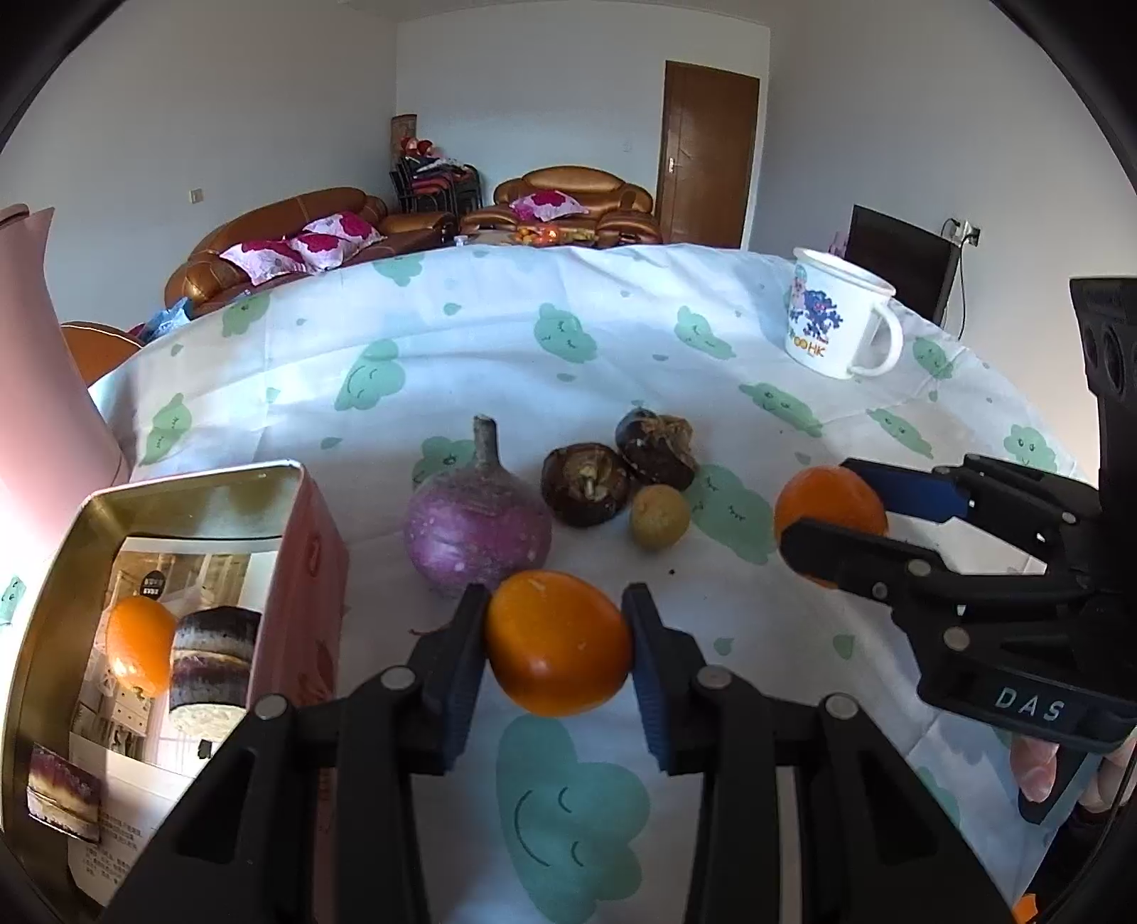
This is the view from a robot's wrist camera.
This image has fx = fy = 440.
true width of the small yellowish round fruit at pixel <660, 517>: 0.025 m.
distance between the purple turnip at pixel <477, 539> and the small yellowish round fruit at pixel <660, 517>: 0.074 m.
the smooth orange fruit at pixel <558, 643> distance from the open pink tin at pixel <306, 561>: 0.090 m.
